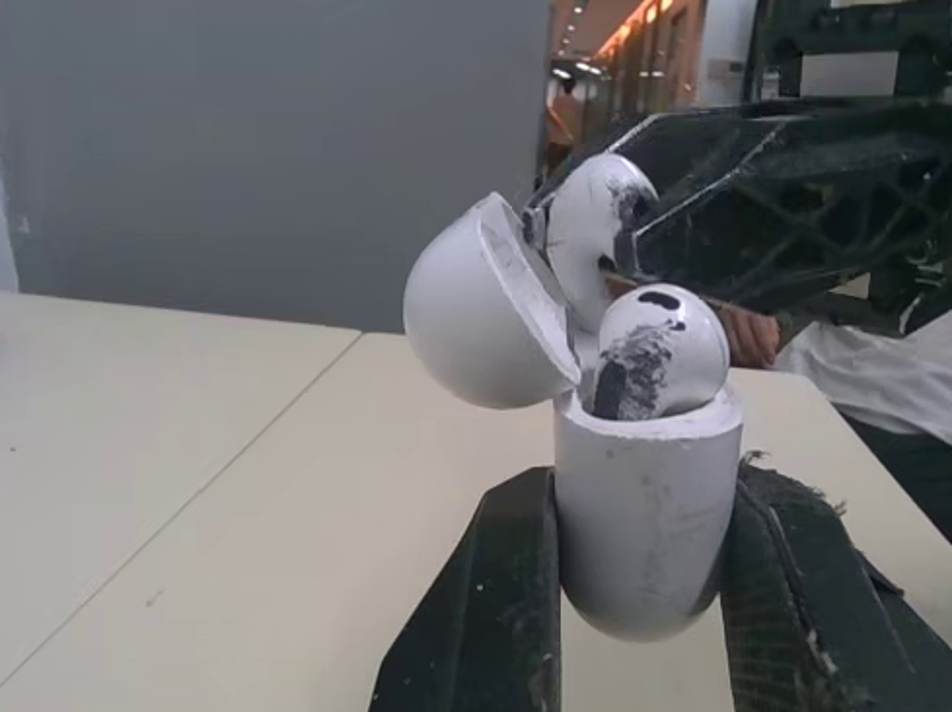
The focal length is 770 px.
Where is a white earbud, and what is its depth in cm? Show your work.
Pixel: (662, 366)
Edge pixels: (659, 284), (659, 417)
Apparent size = 417 − 284 = 133 px
Physical size ≈ 1.4 cm
Distance from the camera = focal length × physical size ÷ apparent size = 770 × 1.4 ÷ 133 = 8.1 cm
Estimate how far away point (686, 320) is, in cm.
7.7
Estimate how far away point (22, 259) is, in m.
0.71
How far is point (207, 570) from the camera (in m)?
0.29
